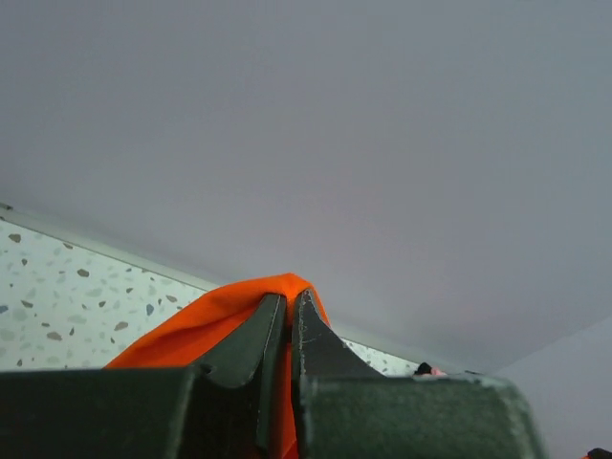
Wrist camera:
Prompt: Which is at less depth: point [50, 280] or point [256, 120]?
1: point [50, 280] 2: point [256, 120]
Response: 2

Prompt: does point [597, 167] exceed 9.8 inches in distance from the camera
1: No 2: Yes
Response: 2

Prompt: What's the distance to point [537, 404] from the camera position?
1: 33.5 inches 2: 65.2 inches
Response: 1

Prompt: Am I right that point [556, 430] is closer to the camera than point [126, 94], or not?
1: No 2: Yes
Response: 1

Prompt: Straight-line distance, point [50, 280] to point [126, 94]?
1: 21.4 inches 2: 13.0 inches
Response: 2

Prompt: the depth at point [207, 92]?
1: 18.4 inches 2: 35.3 inches 3: 68.0 inches 4: 130.9 inches
Response: 1

